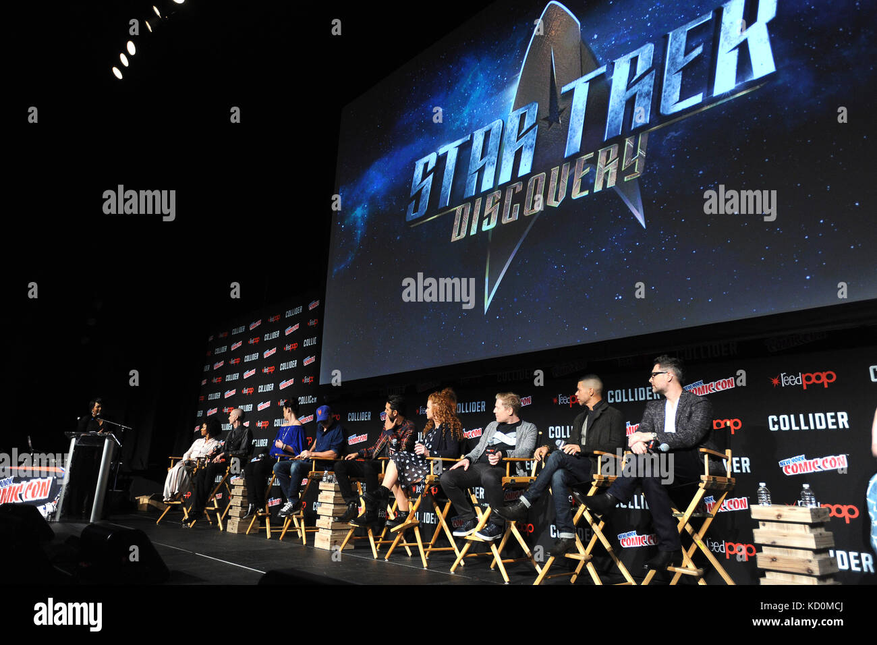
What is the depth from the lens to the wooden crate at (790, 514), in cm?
253.3
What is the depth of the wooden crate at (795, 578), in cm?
246.9
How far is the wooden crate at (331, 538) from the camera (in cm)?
483.2
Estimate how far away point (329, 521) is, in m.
4.879
